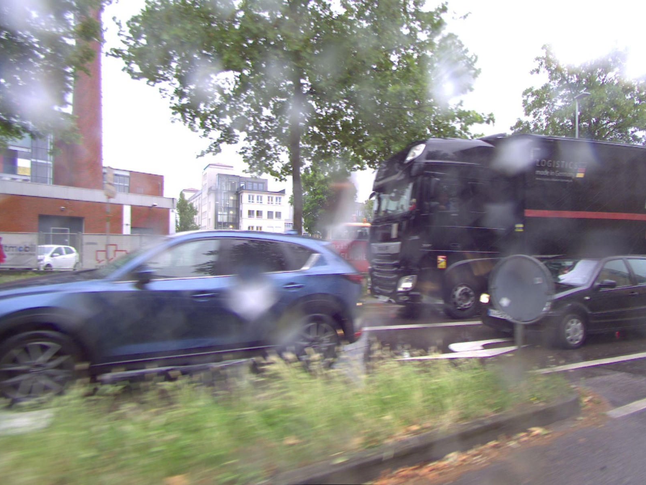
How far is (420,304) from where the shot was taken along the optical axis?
9518 millimetres

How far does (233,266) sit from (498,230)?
6642mm

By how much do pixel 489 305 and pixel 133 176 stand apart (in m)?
66.0

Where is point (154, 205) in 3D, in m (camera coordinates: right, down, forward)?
(-13.08, -2.71, 31.40)

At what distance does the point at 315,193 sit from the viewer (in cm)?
3760

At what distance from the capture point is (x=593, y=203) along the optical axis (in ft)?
31.4

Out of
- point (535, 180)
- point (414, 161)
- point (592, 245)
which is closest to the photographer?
point (414, 161)

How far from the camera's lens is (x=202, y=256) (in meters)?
4.47

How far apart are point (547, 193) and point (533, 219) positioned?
63 centimetres

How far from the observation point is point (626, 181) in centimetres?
961

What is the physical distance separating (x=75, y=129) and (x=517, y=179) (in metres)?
16.1

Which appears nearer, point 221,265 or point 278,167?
point 221,265

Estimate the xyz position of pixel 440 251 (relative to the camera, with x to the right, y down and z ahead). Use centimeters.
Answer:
(248, 19, 828)

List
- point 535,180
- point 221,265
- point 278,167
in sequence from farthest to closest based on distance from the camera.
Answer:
point 278,167 → point 535,180 → point 221,265

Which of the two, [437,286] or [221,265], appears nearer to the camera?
[221,265]

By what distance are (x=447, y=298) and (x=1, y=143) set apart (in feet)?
57.4

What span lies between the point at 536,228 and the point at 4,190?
2886 centimetres

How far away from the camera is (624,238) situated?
31.5 ft

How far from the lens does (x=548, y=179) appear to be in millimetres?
8894

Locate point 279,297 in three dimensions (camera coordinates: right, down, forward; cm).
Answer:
(-49, 60, 452)

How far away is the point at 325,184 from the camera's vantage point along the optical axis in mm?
37812

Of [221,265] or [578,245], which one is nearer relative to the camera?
[221,265]

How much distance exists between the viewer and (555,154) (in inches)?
353
